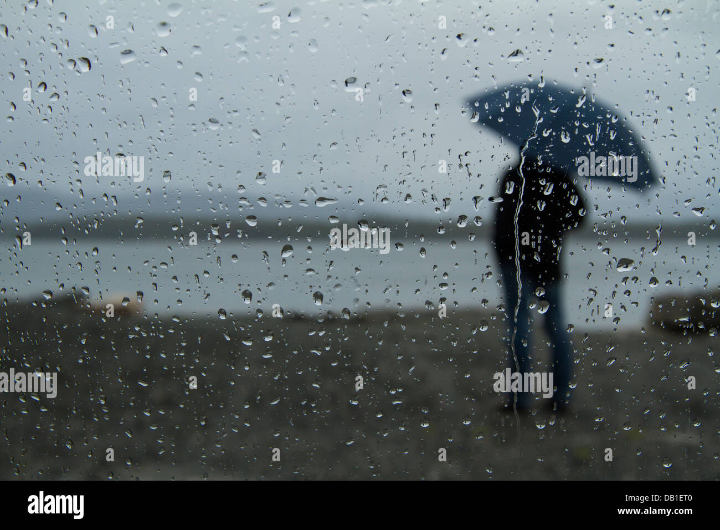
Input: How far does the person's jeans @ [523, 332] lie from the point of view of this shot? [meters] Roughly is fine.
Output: 3.37 meters
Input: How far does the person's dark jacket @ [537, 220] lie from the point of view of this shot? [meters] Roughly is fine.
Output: 3.34 meters
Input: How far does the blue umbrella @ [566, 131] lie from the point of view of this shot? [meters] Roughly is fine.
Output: 3.33 meters
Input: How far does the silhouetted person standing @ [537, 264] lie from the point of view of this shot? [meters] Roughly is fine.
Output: 3.34 meters
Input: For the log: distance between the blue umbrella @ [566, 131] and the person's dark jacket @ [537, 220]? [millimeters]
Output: 570 millimeters
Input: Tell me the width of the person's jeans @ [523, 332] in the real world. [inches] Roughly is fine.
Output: 15 inches
